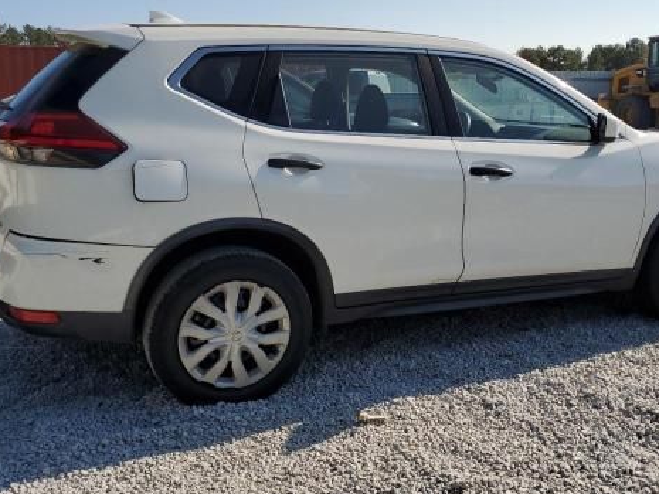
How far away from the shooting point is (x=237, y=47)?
11.2ft

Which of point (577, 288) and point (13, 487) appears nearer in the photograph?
point (13, 487)

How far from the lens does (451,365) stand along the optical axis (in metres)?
3.88

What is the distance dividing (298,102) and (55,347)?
2051 mm

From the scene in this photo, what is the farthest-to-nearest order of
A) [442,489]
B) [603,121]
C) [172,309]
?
[603,121], [172,309], [442,489]

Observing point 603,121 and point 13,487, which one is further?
point 603,121

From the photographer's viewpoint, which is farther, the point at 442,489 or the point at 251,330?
the point at 251,330

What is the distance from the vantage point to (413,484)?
2764 mm

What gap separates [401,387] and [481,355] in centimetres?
61

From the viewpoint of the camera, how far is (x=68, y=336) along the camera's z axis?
326 centimetres

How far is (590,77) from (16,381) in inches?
1190

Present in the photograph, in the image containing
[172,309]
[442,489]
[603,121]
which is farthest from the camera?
[603,121]

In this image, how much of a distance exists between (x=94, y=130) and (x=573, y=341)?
2.91 m

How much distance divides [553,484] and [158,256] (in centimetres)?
191

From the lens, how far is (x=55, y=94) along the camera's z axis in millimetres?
3188

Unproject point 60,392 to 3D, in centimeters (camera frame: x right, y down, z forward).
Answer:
(-135, 73, 368)

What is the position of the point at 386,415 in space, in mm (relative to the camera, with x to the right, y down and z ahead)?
(266, 784, 3330)

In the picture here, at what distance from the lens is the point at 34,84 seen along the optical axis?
11.2 feet

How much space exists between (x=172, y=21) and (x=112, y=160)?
0.94 m

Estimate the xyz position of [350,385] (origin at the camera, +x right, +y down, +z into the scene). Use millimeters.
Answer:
(112, 717, 3706)

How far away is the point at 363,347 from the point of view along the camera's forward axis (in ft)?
13.9

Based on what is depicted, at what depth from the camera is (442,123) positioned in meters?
3.76

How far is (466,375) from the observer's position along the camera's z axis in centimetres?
375
